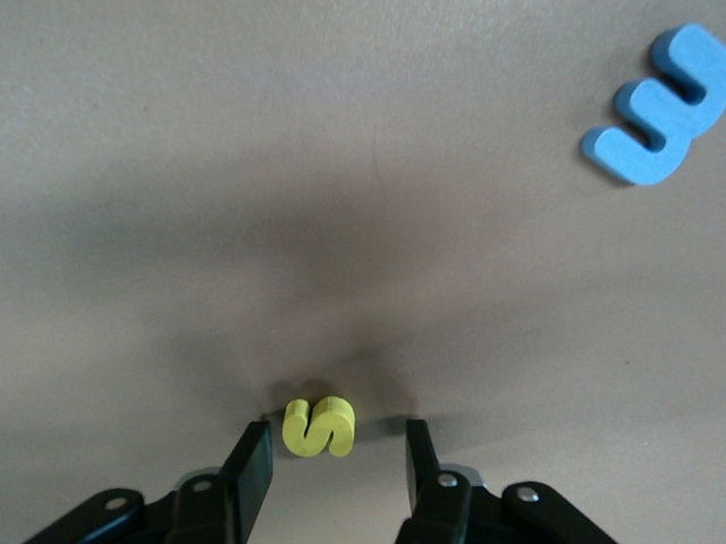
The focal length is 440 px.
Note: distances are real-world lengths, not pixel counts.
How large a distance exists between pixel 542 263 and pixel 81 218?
0.138 metres

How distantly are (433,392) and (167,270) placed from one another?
0.096 metres

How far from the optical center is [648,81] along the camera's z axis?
11.3 centimetres

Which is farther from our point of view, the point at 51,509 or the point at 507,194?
the point at 51,509

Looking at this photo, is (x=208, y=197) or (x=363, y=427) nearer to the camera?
(x=208, y=197)

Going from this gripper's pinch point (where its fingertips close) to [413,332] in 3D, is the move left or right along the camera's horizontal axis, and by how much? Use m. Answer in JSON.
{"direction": "right", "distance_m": 0.026}

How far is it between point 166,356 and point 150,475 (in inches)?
2.14

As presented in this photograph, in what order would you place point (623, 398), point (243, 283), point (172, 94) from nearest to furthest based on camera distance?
point (172, 94)
point (243, 283)
point (623, 398)

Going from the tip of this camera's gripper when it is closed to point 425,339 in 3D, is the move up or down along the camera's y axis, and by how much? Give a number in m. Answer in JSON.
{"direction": "up", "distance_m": 0.042}

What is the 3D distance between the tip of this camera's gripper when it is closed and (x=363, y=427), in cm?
1.4

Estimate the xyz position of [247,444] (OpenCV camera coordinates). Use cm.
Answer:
(-3.8, 5.4, 14.0)

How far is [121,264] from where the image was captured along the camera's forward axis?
13.2 cm

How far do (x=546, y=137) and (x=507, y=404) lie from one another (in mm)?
90

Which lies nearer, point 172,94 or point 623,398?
point 172,94

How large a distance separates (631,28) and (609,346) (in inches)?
3.75

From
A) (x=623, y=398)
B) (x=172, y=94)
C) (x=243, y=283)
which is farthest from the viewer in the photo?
(x=623, y=398)

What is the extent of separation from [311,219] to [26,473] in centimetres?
14.5

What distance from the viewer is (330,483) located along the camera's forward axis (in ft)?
0.549

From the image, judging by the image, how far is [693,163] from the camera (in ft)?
0.410

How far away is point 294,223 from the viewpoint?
0.128 metres

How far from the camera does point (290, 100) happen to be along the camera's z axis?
116 millimetres

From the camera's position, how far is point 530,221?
130 mm

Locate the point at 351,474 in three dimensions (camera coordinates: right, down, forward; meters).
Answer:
(-0.006, 0.075, 0.166)

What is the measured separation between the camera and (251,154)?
0.121 m

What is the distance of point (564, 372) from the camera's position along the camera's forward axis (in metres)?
0.151

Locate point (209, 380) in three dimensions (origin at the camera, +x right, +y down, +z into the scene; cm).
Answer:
(-5.3, 3.5, 14.8)

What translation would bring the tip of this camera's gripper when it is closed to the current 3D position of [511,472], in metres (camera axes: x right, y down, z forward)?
(0.066, 0.013, 0.004)
